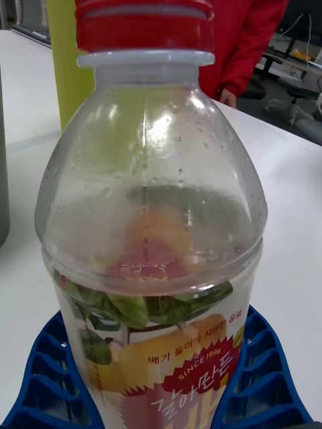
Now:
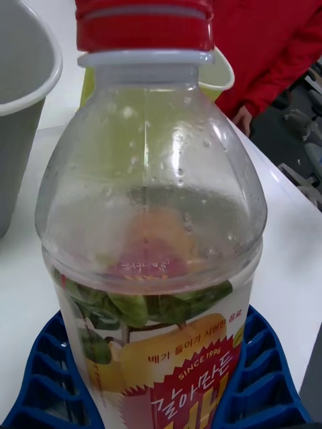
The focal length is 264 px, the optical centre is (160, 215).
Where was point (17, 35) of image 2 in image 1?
out of view
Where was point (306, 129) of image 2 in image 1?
[290, 113]
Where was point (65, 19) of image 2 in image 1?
[28, 55]
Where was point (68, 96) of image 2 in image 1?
[44, 109]
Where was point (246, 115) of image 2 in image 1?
[230, 96]
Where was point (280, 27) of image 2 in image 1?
[233, 0]
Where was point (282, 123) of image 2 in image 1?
[265, 114]
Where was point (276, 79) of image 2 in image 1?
[247, 52]
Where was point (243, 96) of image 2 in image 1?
[220, 79]
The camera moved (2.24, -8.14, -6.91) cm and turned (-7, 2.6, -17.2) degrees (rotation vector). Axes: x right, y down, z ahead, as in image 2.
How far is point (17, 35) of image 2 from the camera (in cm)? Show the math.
Same point in image 1: out of view, so can't triangulate
Depth ≈ 22.9 cm
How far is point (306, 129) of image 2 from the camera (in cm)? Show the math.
Same point in image 1: (290, 113)
Lens distortion: small
Without the rotation = (290, 113) rotated by (7, -2.6, 17.2) degrees = (311, 121)
Shift in y = 121 - 129 = -8 px, too small to triangulate
Depth ≈ 354.4 cm
